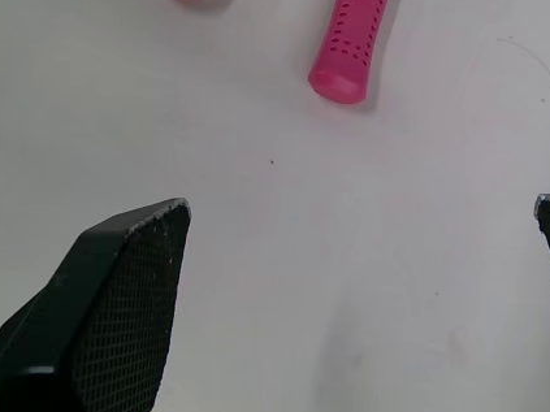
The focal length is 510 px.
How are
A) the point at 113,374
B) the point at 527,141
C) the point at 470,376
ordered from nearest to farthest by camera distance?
1. the point at 113,374
2. the point at 470,376
3. the point at 527,141

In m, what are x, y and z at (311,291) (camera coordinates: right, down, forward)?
(0.013, 0.030, 0.181)

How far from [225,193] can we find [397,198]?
2.55 inches

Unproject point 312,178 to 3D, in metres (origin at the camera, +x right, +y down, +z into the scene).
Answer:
(0.014, -0.010, 0.191)

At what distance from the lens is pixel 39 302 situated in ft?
0.218

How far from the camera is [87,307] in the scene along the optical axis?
6.5 cm

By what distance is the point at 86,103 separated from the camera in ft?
0.614

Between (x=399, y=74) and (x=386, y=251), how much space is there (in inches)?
2.95

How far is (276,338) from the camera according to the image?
17.6 cm

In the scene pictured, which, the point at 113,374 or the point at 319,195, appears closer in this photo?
the point at 113,374

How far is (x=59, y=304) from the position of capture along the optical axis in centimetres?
6.6

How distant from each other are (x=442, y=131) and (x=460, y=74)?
0.098 ft

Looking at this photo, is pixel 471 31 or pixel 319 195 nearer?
pixel 319 195

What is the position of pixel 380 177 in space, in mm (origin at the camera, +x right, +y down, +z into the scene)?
(41, -11, 195)

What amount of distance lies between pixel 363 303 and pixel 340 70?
0.283 ft

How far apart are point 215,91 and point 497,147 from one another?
0.385ft

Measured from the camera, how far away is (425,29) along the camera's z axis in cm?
21.5

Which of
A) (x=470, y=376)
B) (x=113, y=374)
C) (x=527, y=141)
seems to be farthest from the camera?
(x=527, y=141)

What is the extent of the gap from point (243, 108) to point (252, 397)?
0.102 meters

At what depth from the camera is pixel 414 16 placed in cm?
21.5

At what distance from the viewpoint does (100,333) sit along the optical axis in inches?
2.62

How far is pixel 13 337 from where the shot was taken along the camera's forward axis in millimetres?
63
